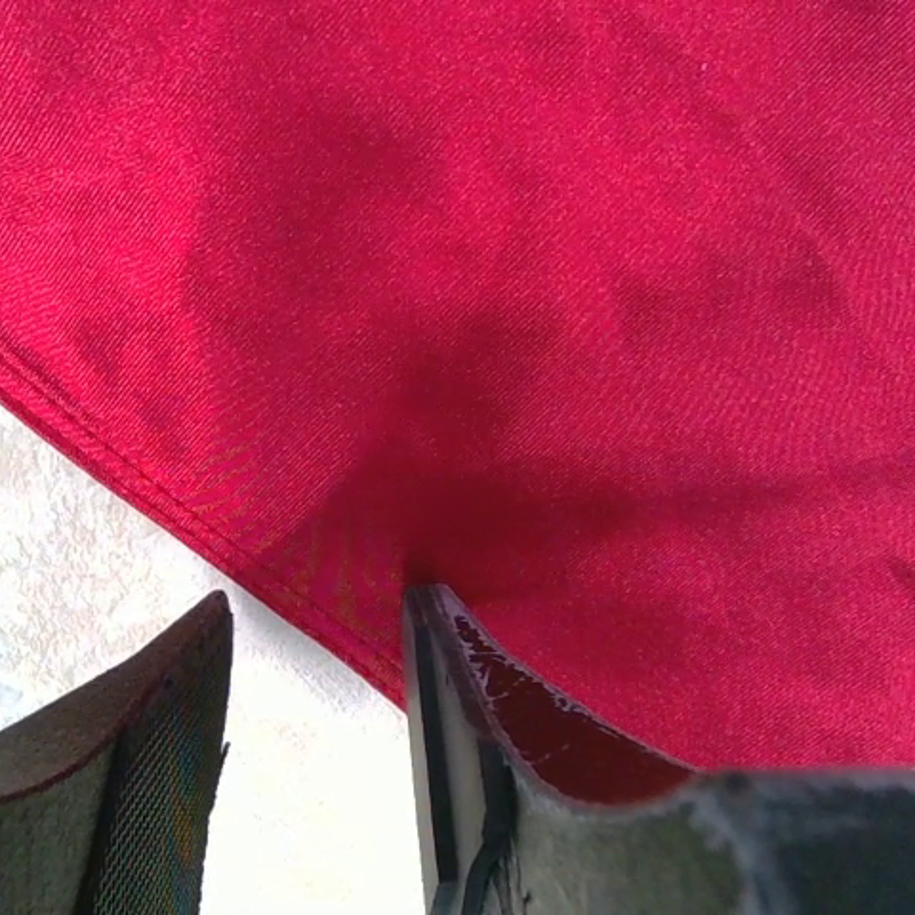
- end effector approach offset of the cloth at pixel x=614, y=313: 22 mm.
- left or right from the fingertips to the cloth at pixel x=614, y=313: Right.
